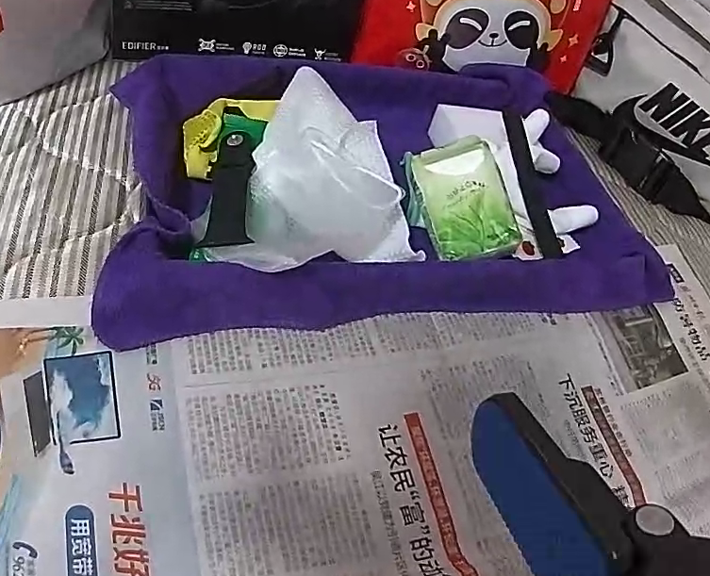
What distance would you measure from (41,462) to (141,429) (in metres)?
0.05

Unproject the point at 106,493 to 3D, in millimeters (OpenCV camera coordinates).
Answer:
(-107, 95, 231)

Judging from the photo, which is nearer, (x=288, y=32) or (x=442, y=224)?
(x=442, y=224)

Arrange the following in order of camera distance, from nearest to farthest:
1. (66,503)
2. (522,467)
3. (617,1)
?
(522,467)
(66,503)
(617,1)

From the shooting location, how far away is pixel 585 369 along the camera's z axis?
34.9cm

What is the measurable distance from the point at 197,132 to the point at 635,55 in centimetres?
41.6

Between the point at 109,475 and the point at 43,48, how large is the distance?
316 millimetres

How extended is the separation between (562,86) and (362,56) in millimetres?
211

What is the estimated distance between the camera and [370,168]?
0.36 meters

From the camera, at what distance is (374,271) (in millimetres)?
308

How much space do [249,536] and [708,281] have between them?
0.43m

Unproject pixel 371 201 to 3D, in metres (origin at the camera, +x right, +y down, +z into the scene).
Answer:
(0.010, -0.052, 0.349)

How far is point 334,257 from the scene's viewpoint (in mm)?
331

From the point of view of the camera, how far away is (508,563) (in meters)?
0.25

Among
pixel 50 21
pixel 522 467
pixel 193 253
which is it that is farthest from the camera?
pixel 50 21

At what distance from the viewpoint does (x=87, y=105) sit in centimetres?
39.2

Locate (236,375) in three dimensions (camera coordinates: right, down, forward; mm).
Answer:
(-59, 45, 287)

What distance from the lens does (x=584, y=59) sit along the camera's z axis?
0.51 m

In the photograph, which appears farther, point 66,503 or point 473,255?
point 473,255

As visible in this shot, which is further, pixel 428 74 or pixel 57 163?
pixel 428 74

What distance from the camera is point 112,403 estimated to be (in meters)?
0.26

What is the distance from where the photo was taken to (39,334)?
0.27 metres

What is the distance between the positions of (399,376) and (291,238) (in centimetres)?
9.6
